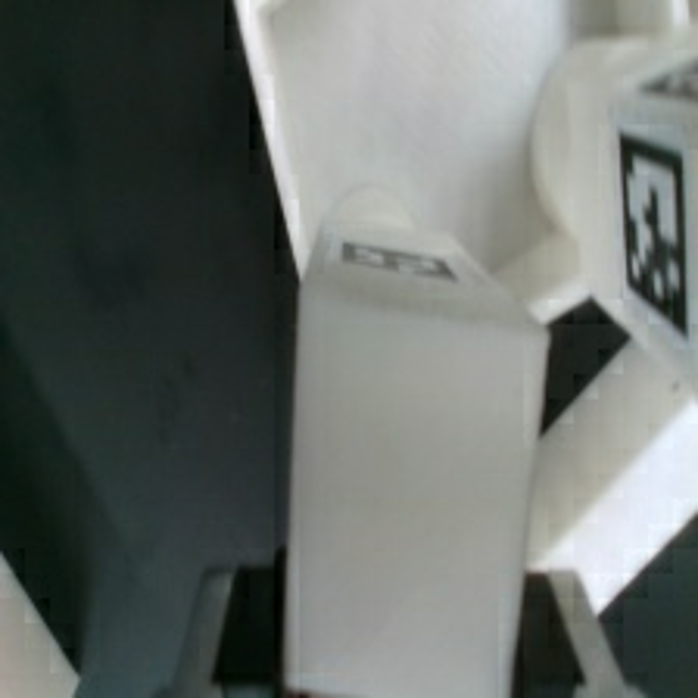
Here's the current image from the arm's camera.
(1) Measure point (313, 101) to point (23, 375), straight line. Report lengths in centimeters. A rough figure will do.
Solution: They're about 10 centimetres apart.
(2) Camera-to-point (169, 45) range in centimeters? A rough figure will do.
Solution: 14 centimetres from the camera.
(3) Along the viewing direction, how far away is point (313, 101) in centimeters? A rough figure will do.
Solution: It's 14 centimetres away.
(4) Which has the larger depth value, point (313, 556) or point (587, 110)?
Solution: Point (587, 110) is the farther one.
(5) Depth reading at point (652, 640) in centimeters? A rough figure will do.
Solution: 19 centimetres or so.
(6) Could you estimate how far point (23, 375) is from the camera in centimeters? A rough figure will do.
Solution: About 16 centimetres.
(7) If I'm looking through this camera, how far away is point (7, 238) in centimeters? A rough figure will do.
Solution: Around 15 centimetres.
